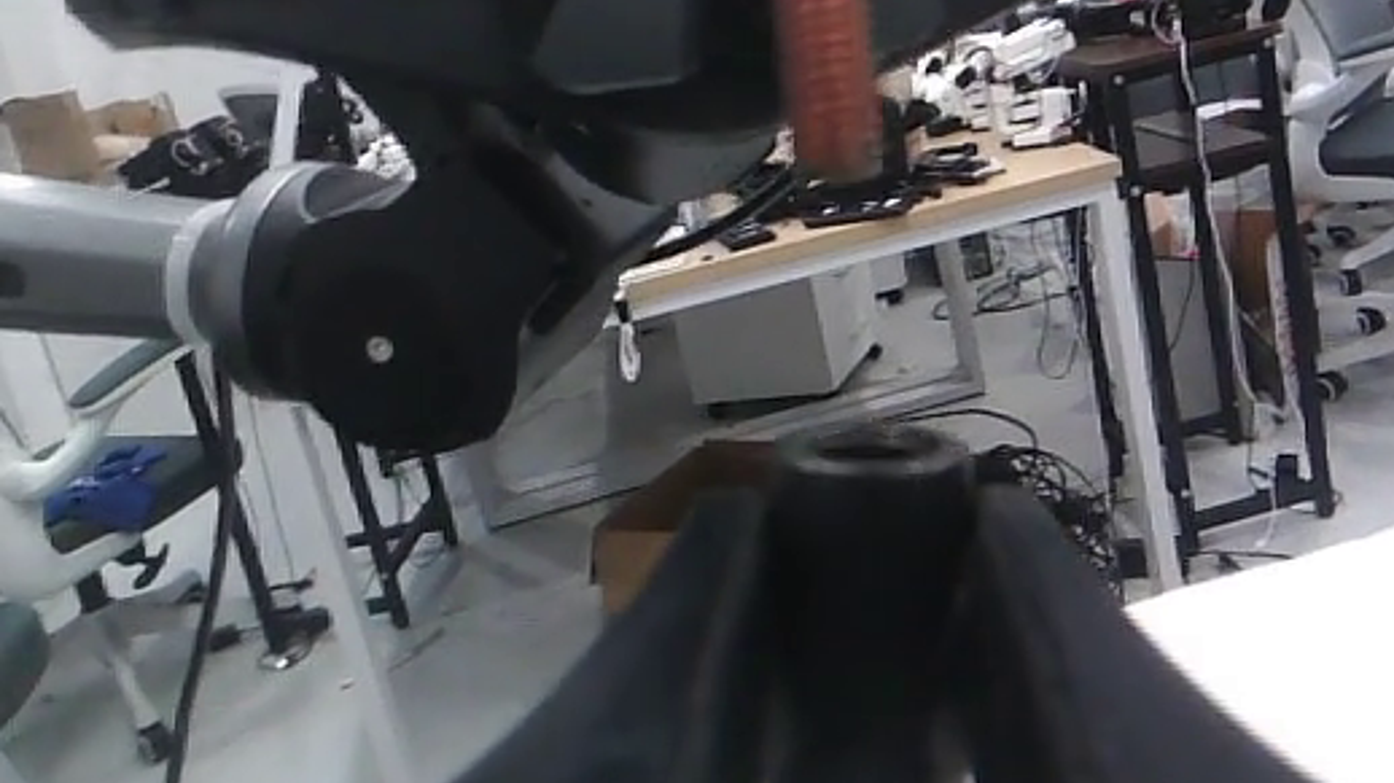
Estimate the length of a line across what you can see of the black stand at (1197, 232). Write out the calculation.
Actual size: about 81.8 cm
Opposite edges: (1171, 47), (1238, 521)
Apparent size = sqrt((1238 - 1171)^2 + (521 - 47)^2) = 479 px
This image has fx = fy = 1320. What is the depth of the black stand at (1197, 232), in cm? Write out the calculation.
Distance from the camera = focal length * actual size / apparent size = 1320 * 81.8 / 479 = 225.4 cm
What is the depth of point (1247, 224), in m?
2.582
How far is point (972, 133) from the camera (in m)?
2.123
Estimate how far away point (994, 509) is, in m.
0.112
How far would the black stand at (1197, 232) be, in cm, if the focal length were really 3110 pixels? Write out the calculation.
Distance from the camera = focal length * actual size / apparent size = 3110 * 81.8 / 479 = 531.1 cm
